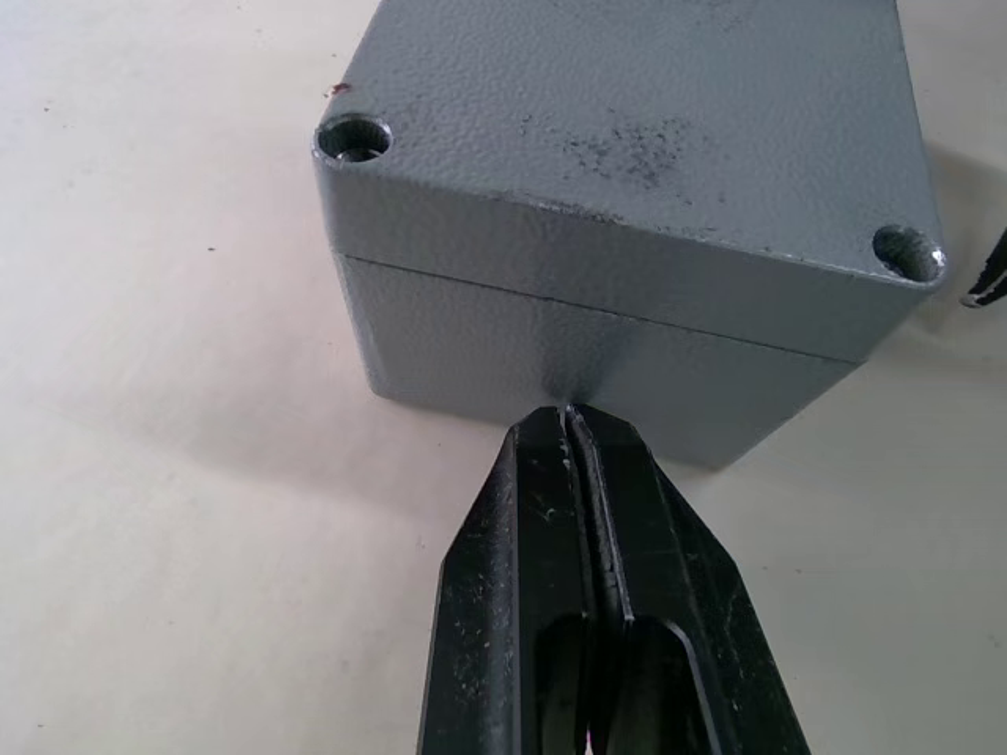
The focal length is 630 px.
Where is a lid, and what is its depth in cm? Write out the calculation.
Location: (631, 143)
Opposite edges: (332, 180), (927, 180)
Size in pixels = 927 - 332 = 595 px
Actual size: about 6.7 cm
Depth = focal length * actual size / size in pixels = 630 * 6.7 / 595 = 7.1 cm
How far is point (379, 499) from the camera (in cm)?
10.8
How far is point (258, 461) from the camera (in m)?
0.11
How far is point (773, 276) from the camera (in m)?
0.07
